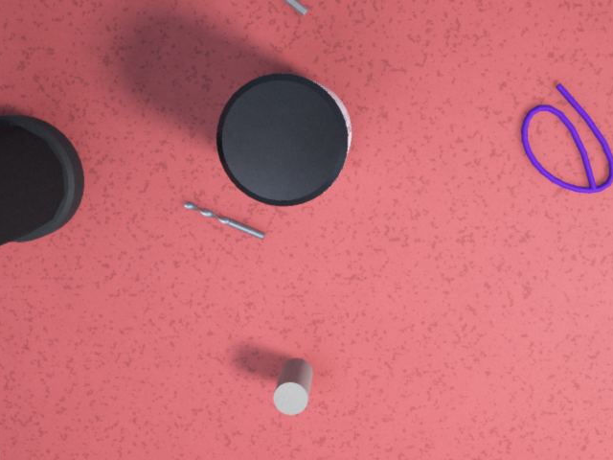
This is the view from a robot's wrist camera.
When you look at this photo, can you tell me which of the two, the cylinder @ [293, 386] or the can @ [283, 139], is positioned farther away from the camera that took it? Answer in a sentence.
For the cylinder @ [293, 386] versus the can @ [283, 139], the deeper object is the cylinder.

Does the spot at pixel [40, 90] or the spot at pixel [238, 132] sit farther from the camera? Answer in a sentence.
Depth comparison of the spot at pixel [40, 90] and the spot at pixel [238, 132]: the farther is the spot at pixel [40, 90].

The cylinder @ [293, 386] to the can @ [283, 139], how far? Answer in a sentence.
Between the cylinder @ [293, 386] and the can @ [283, 139], the distance is 186 millimeters.

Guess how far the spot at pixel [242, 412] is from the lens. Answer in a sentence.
The spot at pixel [242, 412] has a depth from the camera of 525 millimeters.

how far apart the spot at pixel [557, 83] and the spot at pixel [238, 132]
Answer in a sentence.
The straight-line distance between the spot at pixel [557, 83] and the spot at pixel [238, 132] is 233 millimeters.

